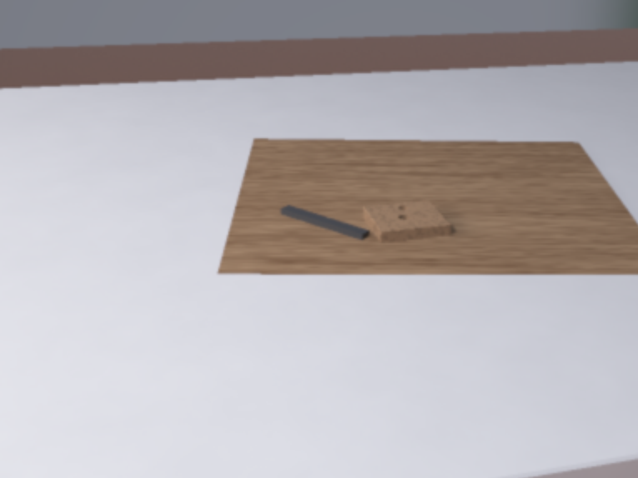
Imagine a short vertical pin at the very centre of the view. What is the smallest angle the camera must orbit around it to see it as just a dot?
About 65°.
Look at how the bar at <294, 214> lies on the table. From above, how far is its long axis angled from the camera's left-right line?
About 39°.
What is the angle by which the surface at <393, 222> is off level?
About 3°.
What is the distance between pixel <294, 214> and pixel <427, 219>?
About 13 centimetres.
